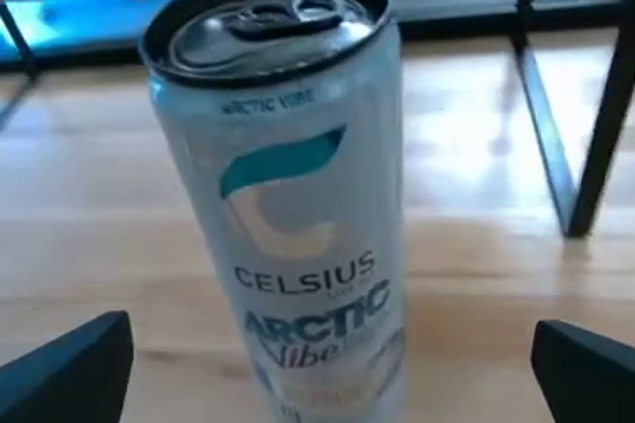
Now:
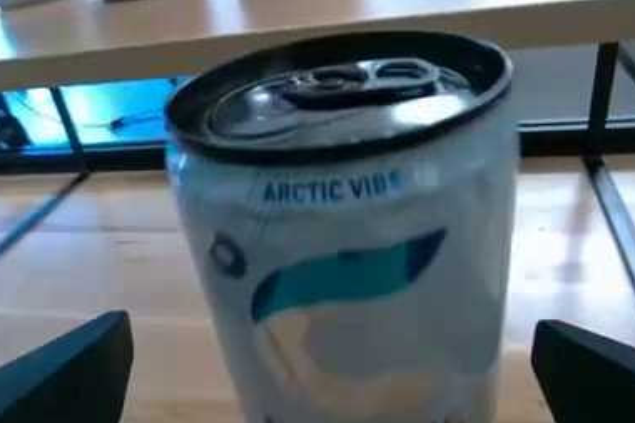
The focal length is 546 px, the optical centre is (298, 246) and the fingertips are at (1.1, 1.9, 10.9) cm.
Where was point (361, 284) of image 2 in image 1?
[293, 166]
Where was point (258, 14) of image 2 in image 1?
out of view
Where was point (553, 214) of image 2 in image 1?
[485, 94]
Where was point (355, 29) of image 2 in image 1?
out of view
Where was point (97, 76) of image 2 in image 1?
out of view
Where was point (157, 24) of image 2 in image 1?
out of view
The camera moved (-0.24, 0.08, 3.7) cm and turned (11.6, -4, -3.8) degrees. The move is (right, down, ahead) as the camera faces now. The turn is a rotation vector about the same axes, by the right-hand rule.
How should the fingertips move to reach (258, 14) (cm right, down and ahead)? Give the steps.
Match in image 1: out of view, so can't triangulate
Depth ~ 19.5 cm
Right of the camera = (x - centre x) * depth / focal length = (258 - 298) * 19.5 / 546 = -1.4 cm
Down from the camera = (y - centre y) * depth / focal length = (14 - 246) * 19.5 / 546 = -8.3 cm
From the fingertips = (right, down, depth) - fingertips = (-1.4, -8.3, 19.5) - (1.1, 1.9, 10.9) = (-2.5, -10.2, 8.6) cm
If I closed now, would that point be between the fingertips? no
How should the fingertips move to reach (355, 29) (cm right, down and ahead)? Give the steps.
Match in image 1: out of view, so can't triangulate
Depth ~ 15.9 cm
Right of the camera = (x - centre x) * depth / focal length = (355 - 298) * 15.9 / 546 = 1.7 cm
Down from the camera = (y - centre y) * depth / focal length = (29 - 246) * 15.9 / 546 = -6.3 cm
From the fingertips = (right, down, depth) - fingertips = (1.7, -6.3, 15.9) - (1.1, 1.9, 10.9) = (0.6, -8.2, 5.0) cm
If I closed now, would that point be between the fingertips? no
